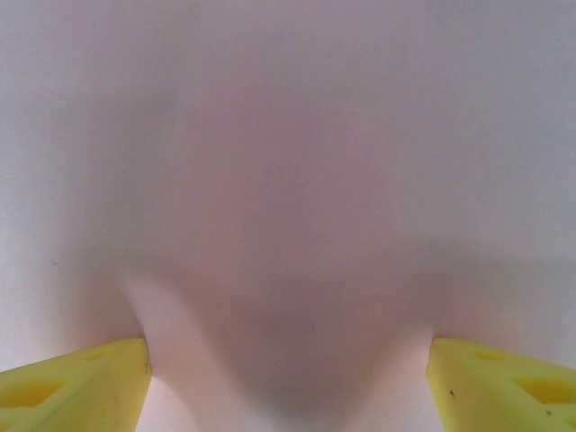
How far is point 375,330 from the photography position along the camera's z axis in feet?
0.292

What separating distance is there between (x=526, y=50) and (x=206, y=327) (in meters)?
0.090

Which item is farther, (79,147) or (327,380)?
(327,380)

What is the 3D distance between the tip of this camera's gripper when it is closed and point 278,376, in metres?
0.007

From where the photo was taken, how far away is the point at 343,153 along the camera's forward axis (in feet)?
0.237

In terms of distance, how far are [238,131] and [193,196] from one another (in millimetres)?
17

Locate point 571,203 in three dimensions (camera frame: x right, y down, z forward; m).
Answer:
(0.062, -0.003, 0.077)

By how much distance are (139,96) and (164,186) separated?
1.8 cm

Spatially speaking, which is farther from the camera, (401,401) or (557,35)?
(401,401)

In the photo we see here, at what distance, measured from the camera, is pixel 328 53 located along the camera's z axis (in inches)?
2.58

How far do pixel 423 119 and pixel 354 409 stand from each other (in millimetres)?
79

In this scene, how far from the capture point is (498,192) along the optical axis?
0.076m

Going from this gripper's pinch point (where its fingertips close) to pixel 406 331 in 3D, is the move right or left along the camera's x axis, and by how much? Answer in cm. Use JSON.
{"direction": "right", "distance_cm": 2.9}

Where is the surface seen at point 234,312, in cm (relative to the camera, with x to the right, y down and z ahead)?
(-1.3, 2.3, 8.7)

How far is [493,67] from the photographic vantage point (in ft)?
0.218

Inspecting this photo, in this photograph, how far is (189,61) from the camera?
0.066 m

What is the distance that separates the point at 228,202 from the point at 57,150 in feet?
0.119

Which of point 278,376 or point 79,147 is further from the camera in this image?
point 278,376

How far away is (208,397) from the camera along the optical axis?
97 millimetres

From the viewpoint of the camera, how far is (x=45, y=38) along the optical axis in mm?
64

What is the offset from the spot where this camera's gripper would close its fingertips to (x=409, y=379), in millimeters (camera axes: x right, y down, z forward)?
(32, 8, 2)

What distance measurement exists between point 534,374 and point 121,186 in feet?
0.304

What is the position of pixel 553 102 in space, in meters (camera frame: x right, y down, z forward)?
(0.052, -0.023, 0.069)

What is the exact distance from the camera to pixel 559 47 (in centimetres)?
6.5
